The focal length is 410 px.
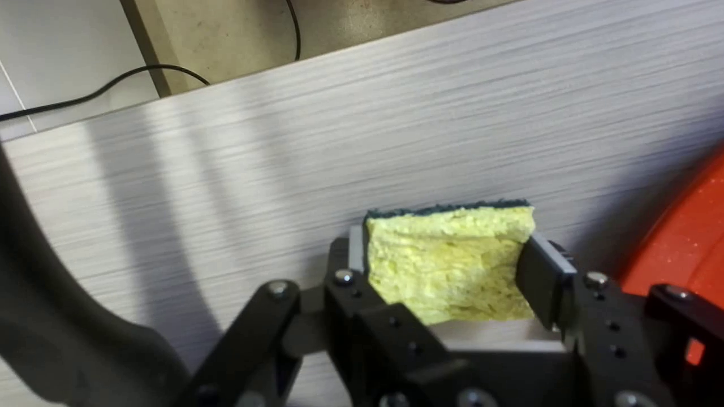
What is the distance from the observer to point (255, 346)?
9.4cm

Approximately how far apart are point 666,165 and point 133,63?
1.12 metres

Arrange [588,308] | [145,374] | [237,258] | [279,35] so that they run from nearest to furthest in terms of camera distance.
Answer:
[588,308] → [145,374] → [237,258] → [279,35]

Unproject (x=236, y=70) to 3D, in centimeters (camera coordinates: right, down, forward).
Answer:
(-32.6, -34.8, 107.5)

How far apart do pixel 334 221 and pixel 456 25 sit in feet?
0.29

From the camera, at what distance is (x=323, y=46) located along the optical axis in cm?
102.0

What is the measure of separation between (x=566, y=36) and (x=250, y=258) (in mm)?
151

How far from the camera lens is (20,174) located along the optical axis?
0.569 ft

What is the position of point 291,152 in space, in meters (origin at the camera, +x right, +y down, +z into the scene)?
(-0.028, -0.021, 0.166)

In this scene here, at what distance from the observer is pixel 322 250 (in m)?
0.18

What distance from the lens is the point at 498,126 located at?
158 mm

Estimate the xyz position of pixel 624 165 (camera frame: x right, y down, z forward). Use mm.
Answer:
(101, -15, 159)

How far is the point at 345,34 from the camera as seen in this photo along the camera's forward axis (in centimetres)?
100.7

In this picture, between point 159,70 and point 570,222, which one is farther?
point 159,70

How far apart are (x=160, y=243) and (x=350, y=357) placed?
0.11 m

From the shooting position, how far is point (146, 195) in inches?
6.82

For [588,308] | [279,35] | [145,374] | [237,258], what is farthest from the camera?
[279,35]

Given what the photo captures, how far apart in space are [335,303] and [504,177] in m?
0.09

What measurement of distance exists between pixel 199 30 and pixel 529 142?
1083 millimetres

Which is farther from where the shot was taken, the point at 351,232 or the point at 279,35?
the point at 279,35

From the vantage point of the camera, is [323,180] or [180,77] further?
[180,77]

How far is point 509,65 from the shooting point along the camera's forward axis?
150 mm

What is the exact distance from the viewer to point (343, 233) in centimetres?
17.5
